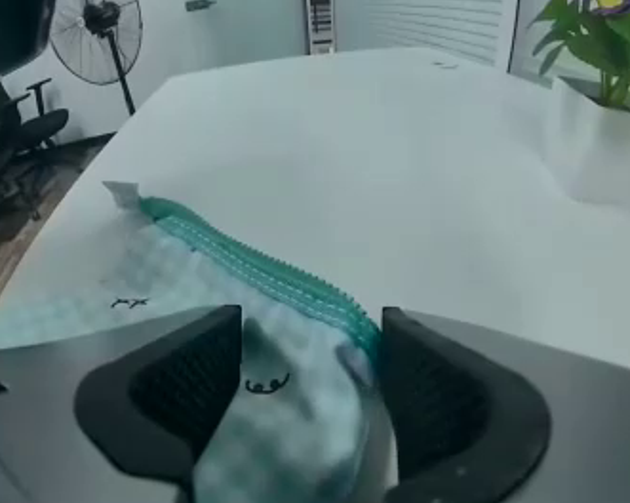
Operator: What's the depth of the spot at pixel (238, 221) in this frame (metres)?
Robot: ~0.164 m
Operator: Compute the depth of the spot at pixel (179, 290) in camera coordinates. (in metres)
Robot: ~0.121 m
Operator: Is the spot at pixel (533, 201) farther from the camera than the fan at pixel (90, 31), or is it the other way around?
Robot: The fan at pixel (90, 31)
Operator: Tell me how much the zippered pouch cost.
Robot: Can't tell from the photo.
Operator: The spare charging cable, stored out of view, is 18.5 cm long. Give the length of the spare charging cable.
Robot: The spare charging cable is 18.5 cm long.
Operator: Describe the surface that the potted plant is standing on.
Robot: It is standing on a smooth white tabletop.
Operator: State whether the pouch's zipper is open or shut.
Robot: The zipper looks shut.
